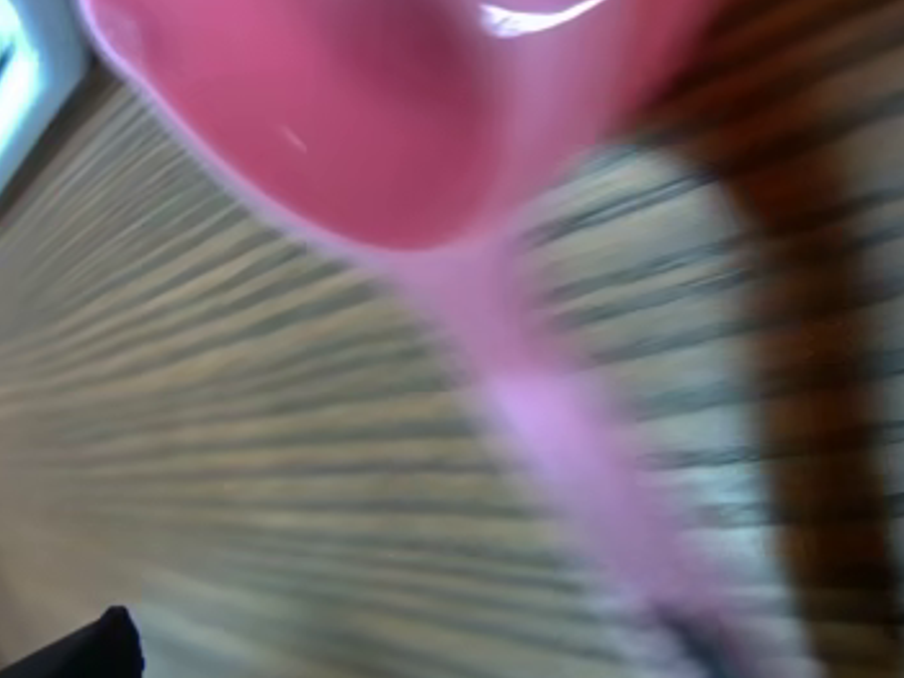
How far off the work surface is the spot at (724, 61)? roughly 0.0 cm
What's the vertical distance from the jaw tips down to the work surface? roughly 3.3 cm
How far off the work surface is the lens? roughly 8.1 cm
